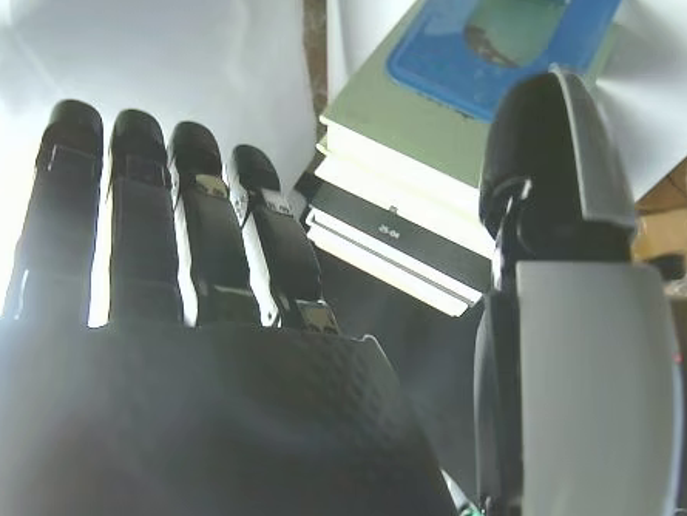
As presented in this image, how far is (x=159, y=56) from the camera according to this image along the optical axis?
0.431m

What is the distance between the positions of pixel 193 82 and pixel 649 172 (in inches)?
18.96

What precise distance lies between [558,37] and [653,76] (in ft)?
0.410

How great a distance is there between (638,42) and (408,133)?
24.1 centimetres

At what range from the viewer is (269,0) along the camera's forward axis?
511mm

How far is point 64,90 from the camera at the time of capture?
37.1 cm

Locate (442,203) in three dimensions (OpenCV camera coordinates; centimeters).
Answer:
(7.5, -4.1, 40.3)

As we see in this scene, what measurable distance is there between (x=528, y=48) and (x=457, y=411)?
0.621 metres

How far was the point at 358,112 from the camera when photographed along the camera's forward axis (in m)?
0.395

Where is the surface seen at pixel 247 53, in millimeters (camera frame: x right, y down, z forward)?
(-96, -203, 527)

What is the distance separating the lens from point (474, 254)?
44.0 cm

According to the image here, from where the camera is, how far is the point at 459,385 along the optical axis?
89.0 centimetres

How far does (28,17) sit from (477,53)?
317 millimetres

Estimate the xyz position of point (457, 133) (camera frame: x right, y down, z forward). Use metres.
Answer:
(0.084, -0.091, 0.395)

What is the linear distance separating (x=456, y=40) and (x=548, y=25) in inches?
3.14

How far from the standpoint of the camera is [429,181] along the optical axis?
39.1 centimetres

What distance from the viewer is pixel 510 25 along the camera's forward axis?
43.5 cm

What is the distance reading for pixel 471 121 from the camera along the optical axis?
0.402m
